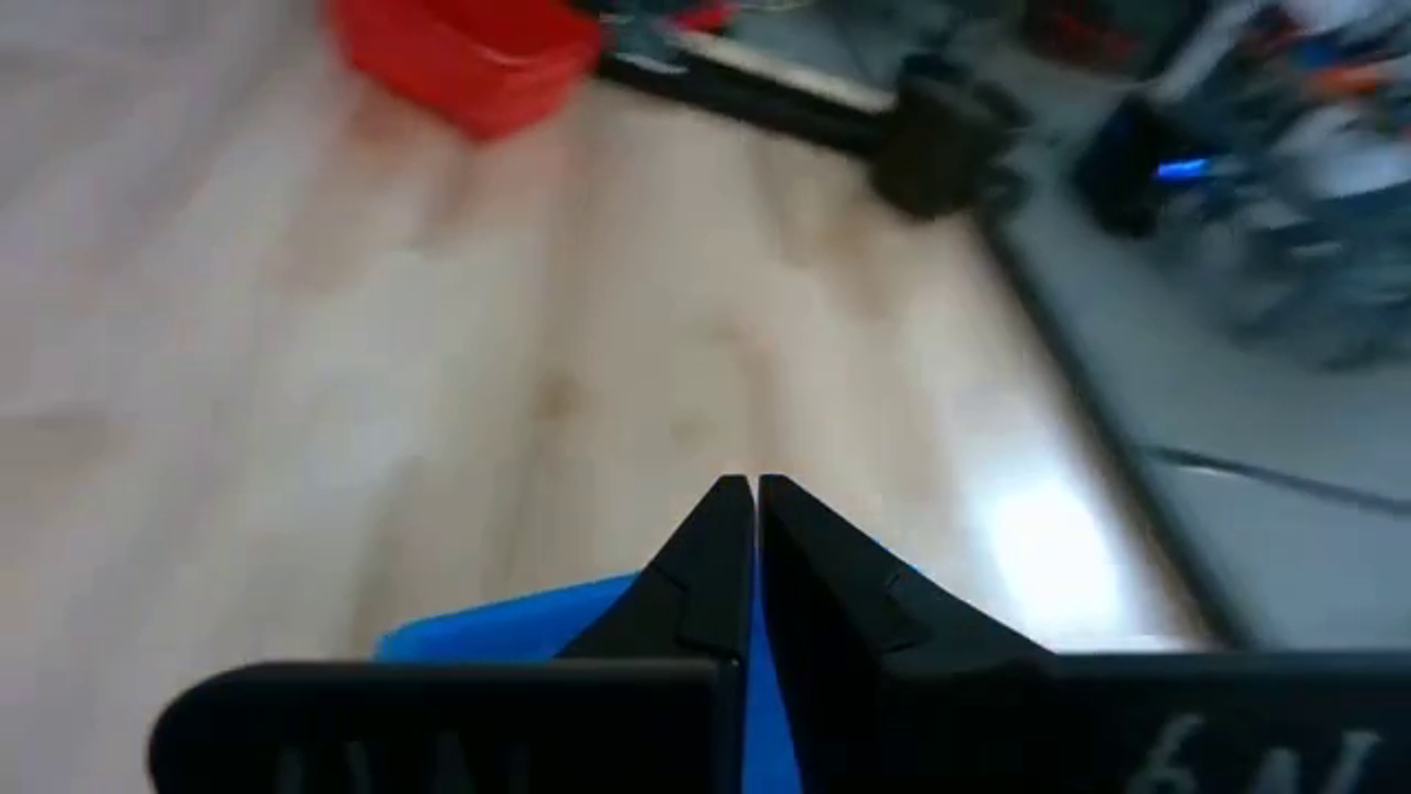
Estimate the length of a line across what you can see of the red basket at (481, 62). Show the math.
Physical span: about 14.7 cm
Opposite edges: (364, 70), (587, 70)
Span in pixels = 587 - 364 = 223 px
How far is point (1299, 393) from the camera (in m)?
2.719
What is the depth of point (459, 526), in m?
0.277
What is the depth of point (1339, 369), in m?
3.019
